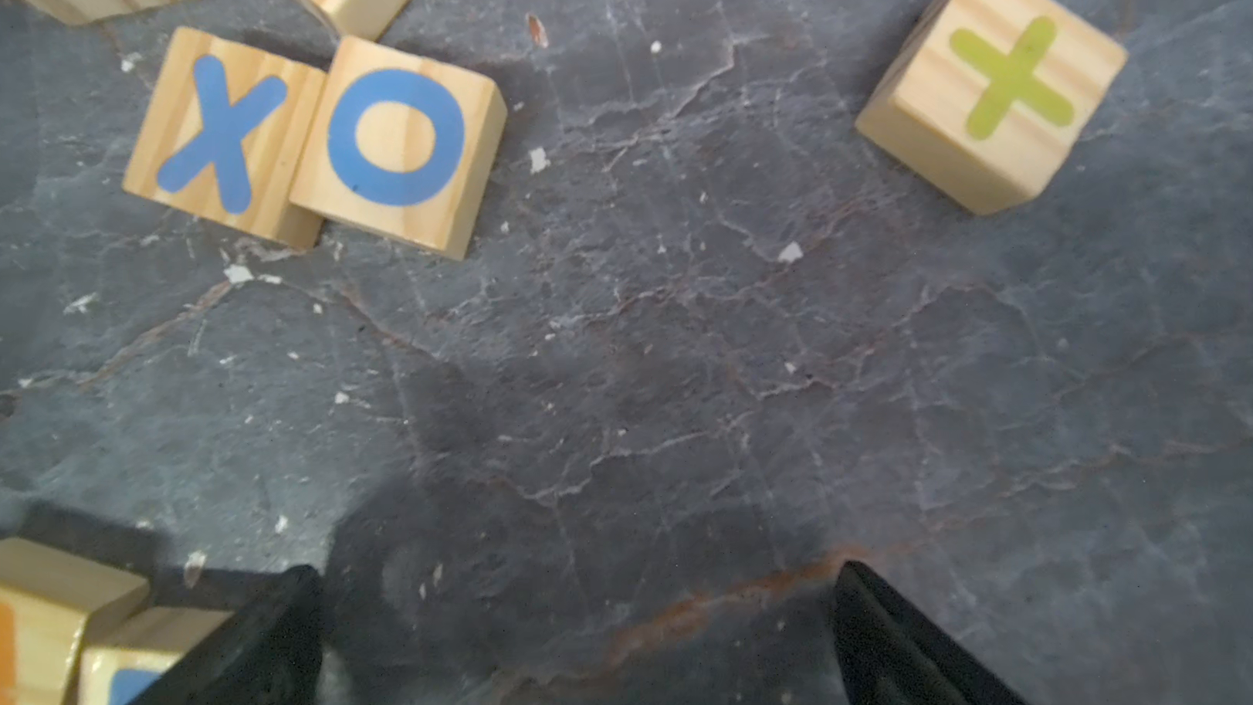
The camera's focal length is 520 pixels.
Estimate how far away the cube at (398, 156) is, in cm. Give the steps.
Physical span ~ 3.0 cm
Edge pixels: (375, 232), (430, 59)
Apparent span = sqrt((430 - 375)**2 + (232 - 59)**2) = 182 px
Depth = focal length * physical span / apparent span = 520 * 3.0 / 182 = 8.6 cm
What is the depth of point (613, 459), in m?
0.10
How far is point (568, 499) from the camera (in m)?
0.10
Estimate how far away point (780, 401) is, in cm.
10.1
